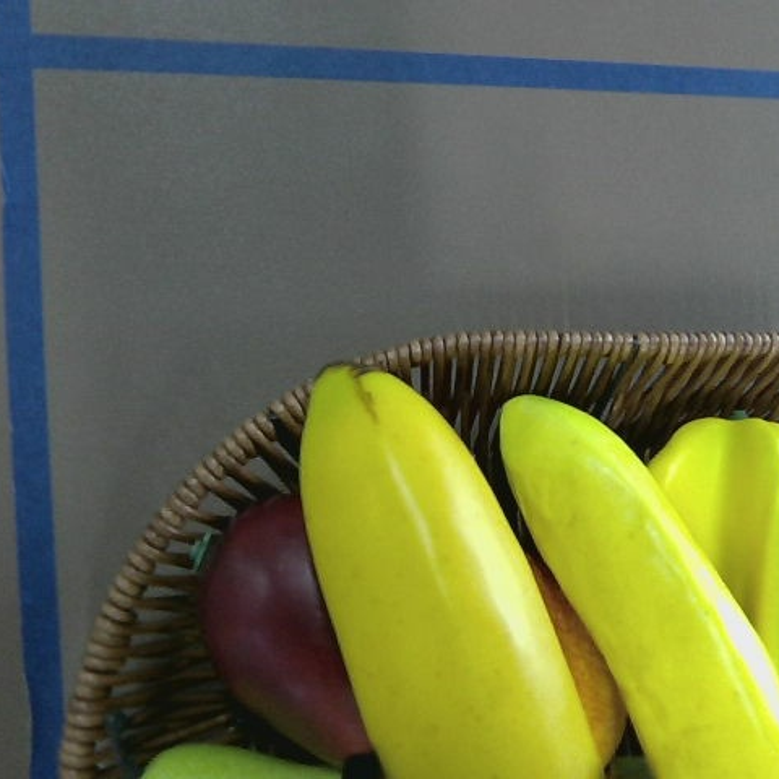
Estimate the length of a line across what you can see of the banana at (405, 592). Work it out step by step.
Actual size ≈ 3.9 cm
Endpoints: (332, 619), (522, 551)
Apparent size = sqrt((522 - 332)^2 + (619 - 551)^2) = 202 px
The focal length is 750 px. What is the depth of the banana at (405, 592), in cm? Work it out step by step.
Depth = focal length * actual size / apparent size = 750 * 3.9 / 202 = 14.5 cm
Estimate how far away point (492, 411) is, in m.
0.227
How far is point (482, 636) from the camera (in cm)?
13.3
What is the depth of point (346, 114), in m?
0.241
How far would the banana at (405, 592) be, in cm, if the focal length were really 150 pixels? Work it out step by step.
Depth = focal length * actual size / apparent size = 150 * 3.9 / 202 = 2.9 cm
